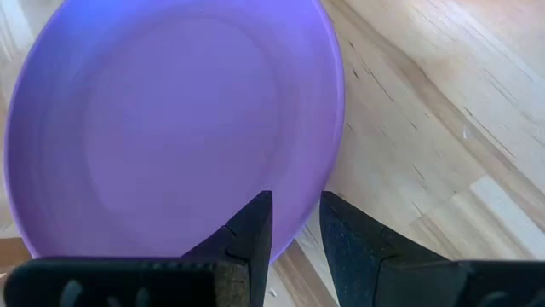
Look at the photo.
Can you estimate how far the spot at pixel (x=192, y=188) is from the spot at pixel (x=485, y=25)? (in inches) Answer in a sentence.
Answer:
The segment joining the spot at pixel (x=485, y=25) and the spot at pixel (x=192, y=188) has a length of 6.6 inches.
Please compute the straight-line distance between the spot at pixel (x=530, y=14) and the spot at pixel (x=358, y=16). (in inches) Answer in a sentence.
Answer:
The Euclidean distance from the spot at pixel (x=530, y=14) to the spot at pixel (x=358, y=16) measures 3.0 inches.
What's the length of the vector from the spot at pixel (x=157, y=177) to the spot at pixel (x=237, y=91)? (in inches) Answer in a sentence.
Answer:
The actual distance between the spot at pixel (x=157, y=177) and the spot at pixel (x=237, y=91) is close to 2.7 inches.
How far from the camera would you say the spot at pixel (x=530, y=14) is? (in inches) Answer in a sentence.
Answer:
The image puts the spot at pixel (x=530, y=14) at a depth of 5.0 inches.
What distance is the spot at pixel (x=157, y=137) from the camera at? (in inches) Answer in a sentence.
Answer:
The image puts the spot at pixel (x=157, y=137) at a depth of 6.4 inches.
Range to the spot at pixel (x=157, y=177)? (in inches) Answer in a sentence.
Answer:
From the viewpoint of this photo, the spot at pixel (x=157, y=177) is 6.3 inches away.
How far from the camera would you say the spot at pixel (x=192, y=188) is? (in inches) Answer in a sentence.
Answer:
The spot at pixel (x=192, y=188) lies at roughly 6.0 inches from the camera.
